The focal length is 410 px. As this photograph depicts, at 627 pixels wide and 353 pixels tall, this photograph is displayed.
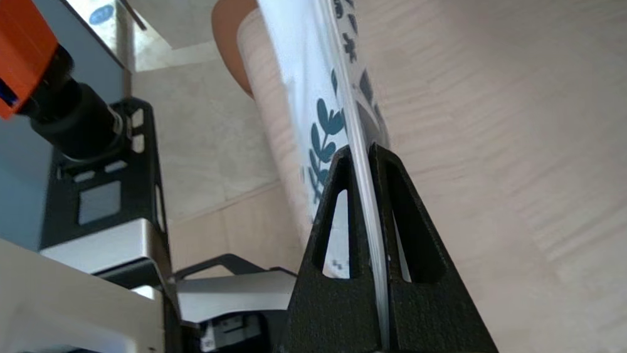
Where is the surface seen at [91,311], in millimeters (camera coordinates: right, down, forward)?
(-191, 115, 355)

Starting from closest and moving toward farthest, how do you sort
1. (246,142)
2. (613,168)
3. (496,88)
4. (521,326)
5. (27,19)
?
(521,326) < (613,168) < (496,88) < (27,19) < (246,142)

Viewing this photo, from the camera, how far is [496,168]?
9.93 inches

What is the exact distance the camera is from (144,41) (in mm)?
1973

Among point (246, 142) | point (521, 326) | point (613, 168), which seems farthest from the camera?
point (246, 142)

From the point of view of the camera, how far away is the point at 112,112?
0.58m

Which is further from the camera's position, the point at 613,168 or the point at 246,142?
the point at 246,142

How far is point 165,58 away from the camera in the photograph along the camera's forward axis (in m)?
1.84

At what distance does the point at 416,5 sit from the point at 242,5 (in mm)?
684

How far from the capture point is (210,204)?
131.0 cm

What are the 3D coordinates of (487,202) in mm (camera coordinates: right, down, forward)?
(106, 15, 242)

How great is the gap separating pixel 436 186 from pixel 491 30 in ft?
0.49

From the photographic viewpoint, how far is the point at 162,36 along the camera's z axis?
1.95m

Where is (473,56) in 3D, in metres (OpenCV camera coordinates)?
(0.125, -0.094, 0.306)

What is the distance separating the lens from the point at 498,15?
320mm

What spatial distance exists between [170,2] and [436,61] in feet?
6.99

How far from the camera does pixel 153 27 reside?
6.629 feet

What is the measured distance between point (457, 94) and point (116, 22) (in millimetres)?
1932

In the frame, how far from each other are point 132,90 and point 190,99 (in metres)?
0.35

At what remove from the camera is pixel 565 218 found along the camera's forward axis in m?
0.22

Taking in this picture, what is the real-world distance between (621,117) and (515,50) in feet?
0.29

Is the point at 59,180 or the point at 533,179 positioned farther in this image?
the point at 59,180

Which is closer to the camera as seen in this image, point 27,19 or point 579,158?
point 579,158
